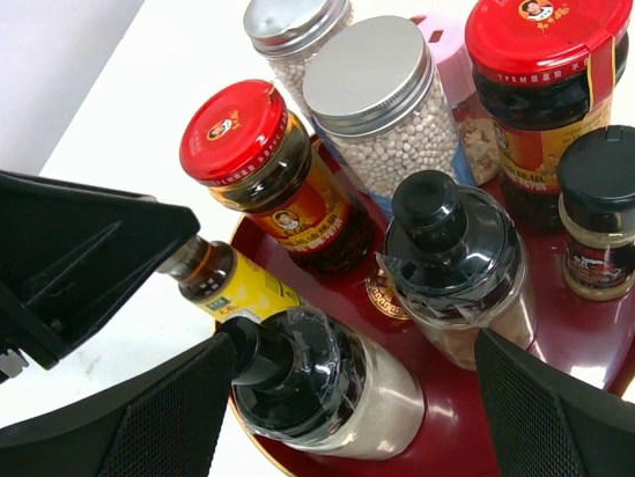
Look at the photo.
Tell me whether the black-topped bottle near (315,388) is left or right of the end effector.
left
